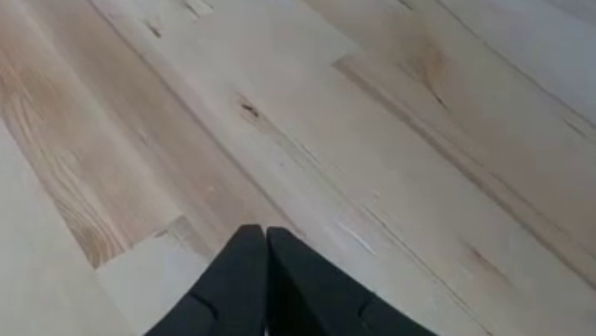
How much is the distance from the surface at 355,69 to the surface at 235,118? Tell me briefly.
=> Estimated: 7.0 centimeters.
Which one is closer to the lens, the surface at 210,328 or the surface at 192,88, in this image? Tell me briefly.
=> The closer one is the surface at 210,328.
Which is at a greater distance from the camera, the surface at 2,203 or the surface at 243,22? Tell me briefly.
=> That would be the surface at 243,22.
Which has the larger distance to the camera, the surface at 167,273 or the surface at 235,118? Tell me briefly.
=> The surface at 235,118 sits farther back.
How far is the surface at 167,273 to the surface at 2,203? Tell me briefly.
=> I'd say 8.2 centimeters.
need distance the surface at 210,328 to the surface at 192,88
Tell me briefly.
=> roughly 21.9 centimeters
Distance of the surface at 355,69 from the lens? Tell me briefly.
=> 28.8 centimeters.
